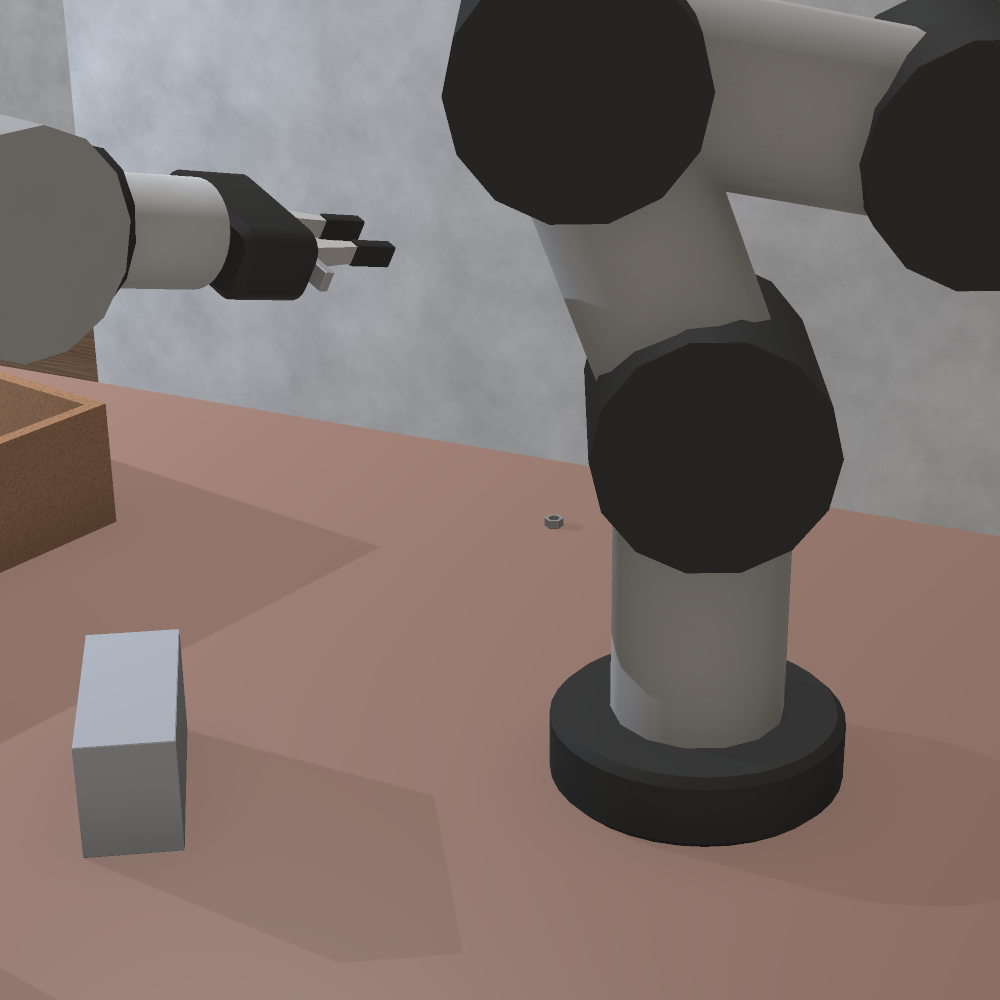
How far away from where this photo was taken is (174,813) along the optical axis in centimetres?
89.5

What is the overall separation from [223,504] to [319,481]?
2.57 inches

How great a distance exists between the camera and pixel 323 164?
1.71 m

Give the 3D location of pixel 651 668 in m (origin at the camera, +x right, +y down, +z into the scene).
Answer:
(0.066, 0.073, 0.903)

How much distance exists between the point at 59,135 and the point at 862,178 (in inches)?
13.88

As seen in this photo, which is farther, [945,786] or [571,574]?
[571,574]

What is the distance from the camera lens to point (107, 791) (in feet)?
2.91

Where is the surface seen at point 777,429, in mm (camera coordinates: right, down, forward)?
(112, -28, 832)

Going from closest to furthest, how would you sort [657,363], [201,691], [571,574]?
[657,363]
[201,691]
[571,574]

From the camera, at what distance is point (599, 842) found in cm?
90.6

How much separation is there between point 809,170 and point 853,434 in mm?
782

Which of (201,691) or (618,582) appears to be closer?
(618,582)

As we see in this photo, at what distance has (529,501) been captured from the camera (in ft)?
4.11

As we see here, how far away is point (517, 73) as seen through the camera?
778 mm

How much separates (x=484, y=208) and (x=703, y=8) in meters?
0.85

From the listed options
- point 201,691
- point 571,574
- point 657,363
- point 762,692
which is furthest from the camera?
point 571,574

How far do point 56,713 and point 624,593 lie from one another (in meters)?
0.30

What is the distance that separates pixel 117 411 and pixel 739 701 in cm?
63.1

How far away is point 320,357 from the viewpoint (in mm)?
1782

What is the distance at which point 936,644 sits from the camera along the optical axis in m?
1.07

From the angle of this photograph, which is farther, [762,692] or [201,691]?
[201,691]

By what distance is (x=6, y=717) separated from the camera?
3.326ft

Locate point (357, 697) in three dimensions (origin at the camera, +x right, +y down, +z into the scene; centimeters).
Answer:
(-7.1, 9.8, 102.9)
